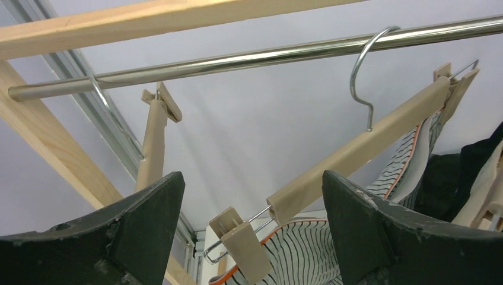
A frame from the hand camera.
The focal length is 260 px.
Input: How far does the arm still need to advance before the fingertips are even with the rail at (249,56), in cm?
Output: 5.4 cm
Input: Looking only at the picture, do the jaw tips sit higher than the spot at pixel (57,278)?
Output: yes
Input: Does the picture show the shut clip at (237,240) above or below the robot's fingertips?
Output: below
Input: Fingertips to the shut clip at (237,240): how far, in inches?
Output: 1.8 in
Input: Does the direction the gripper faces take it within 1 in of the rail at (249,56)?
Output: no
